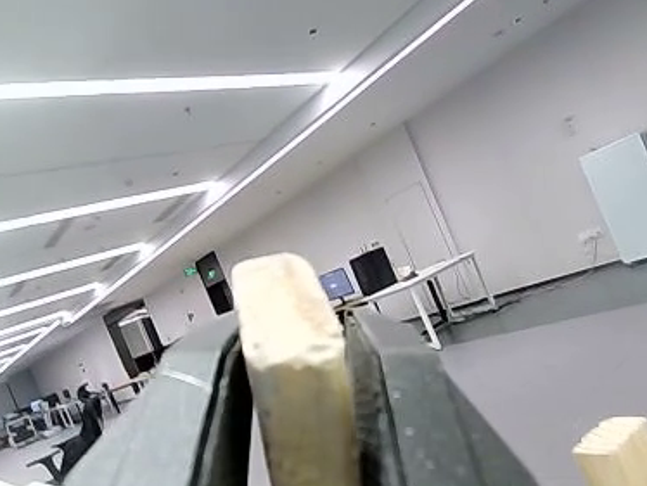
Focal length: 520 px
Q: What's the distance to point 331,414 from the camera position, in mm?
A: 72mm from the camera.
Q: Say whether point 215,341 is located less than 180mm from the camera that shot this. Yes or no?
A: Yes.
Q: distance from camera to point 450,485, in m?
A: Around 0.058m.
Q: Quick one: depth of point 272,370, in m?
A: Depth: 0.071m.
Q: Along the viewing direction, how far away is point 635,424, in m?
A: I'd say 0.190m.
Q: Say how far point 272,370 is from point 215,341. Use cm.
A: Close to 1.3cm.
